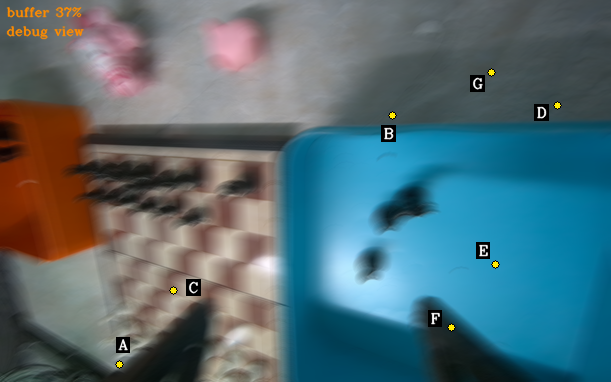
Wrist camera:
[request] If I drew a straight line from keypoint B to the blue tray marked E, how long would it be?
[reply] approx. 11.8 cm
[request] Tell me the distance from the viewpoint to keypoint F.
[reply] approx. 7.4 cm
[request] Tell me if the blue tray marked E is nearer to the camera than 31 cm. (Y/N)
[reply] Y
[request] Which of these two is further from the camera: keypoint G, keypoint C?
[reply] keypoint C
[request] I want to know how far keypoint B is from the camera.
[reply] approx. 15.5 cm
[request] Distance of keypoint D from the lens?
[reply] approx. 12.4 cm
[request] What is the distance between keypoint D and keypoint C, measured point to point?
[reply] approx. 37.0 cm
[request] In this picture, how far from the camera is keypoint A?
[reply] approx. 37.2 cm
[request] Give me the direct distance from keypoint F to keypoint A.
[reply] approx. 54.3 cm
